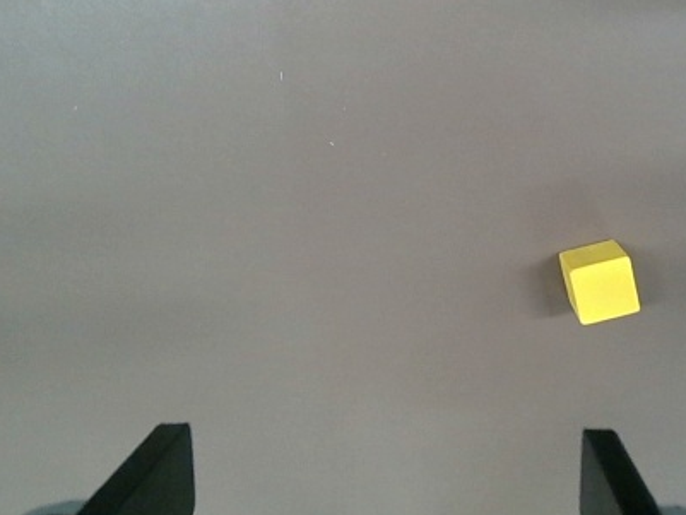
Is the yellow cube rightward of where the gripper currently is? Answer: yep
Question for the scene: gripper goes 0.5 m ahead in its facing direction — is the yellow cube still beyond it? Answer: nope
